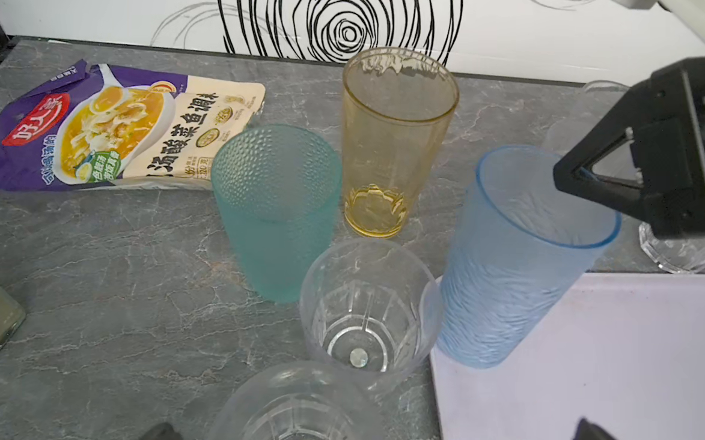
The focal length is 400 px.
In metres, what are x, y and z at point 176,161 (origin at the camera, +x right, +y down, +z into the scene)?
(-0.153, -0.049, 0.365)

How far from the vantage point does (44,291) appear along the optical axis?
31.7 cm

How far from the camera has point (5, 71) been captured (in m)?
0.45

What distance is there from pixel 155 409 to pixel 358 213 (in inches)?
7.84

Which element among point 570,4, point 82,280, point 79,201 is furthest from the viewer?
point 570,4

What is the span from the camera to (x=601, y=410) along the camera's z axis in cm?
29.7

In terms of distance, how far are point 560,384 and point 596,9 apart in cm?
47.9

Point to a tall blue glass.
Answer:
(516,269)

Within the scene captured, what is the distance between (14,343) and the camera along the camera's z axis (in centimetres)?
29.5

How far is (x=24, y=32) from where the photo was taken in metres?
0.53

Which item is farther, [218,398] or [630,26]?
[630,26]

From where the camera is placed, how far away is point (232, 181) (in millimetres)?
255

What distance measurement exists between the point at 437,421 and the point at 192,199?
0.890 feet

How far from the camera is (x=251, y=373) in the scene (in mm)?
295

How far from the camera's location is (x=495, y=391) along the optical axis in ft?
0.98

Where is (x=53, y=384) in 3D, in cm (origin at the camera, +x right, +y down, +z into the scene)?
(-19.5, 10.0, 28.1)

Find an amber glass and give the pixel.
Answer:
(390, 144)

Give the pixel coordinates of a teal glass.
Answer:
(276, 212)

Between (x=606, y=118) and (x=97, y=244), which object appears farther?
(x=97, y=244)

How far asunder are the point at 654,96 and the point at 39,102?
51.6 cm
